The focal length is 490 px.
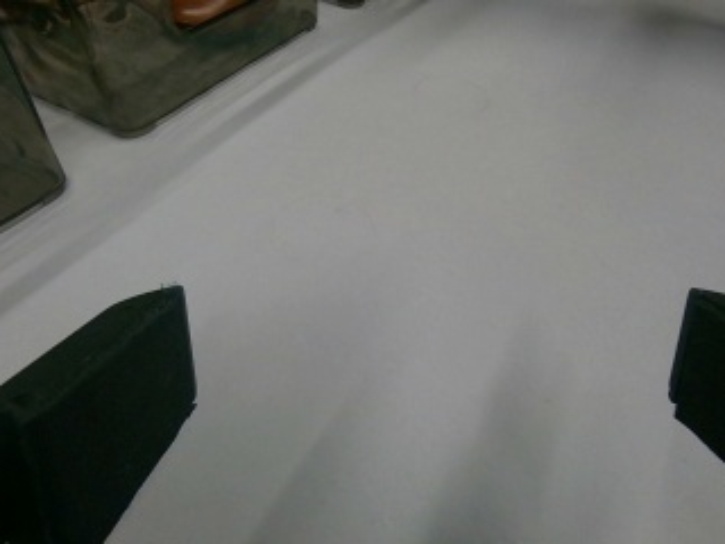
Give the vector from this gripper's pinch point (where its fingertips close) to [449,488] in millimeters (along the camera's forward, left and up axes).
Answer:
(18, -8, -51)

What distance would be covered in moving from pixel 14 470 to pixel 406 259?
14.3cm

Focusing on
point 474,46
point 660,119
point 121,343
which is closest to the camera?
point 121,343

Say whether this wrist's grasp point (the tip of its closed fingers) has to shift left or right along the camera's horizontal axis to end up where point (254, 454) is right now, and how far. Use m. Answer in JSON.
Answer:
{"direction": "left", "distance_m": 0.044}

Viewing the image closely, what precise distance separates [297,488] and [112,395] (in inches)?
3.12

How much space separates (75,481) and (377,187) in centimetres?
16.7

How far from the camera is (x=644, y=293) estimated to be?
0.179 metres

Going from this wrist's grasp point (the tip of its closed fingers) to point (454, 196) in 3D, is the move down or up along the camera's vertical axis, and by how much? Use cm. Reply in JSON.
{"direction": "up", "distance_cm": 4.0}

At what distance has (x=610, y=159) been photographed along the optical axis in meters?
0.232

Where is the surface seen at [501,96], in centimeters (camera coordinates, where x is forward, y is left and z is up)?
(26.3, -7.6, 9.5)

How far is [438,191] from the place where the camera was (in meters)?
0.209

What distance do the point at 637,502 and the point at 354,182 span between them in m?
0.151

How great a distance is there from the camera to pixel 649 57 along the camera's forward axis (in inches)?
12.06

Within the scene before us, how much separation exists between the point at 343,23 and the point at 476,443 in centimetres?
26.5

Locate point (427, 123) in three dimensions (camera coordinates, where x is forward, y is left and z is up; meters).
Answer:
(0.241, -0.032, 0.073)

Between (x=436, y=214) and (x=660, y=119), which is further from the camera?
(x=660, y=119)

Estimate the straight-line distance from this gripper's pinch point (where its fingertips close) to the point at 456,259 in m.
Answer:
0.075

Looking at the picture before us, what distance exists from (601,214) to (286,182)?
0.135 meters

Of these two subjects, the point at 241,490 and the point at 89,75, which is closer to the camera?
the point at 241,490

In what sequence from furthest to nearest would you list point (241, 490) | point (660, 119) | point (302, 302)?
point (660, 119) → point (302, 302) → point (241, 490)

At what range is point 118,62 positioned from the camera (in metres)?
0.193

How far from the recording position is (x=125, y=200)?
19.3 cm

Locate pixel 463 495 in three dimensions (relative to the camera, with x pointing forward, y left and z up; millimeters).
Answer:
(130, -27, -60)

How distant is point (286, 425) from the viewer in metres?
0.140

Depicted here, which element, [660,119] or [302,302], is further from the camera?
[660,119]

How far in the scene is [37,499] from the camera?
2.06 inches

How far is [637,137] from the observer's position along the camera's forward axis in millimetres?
246
